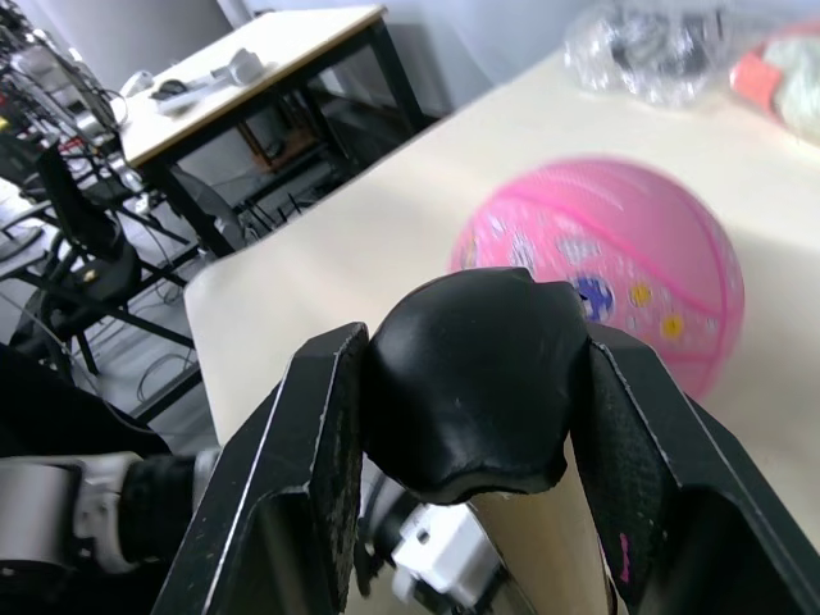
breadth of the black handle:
0.04 m
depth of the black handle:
0.08 m
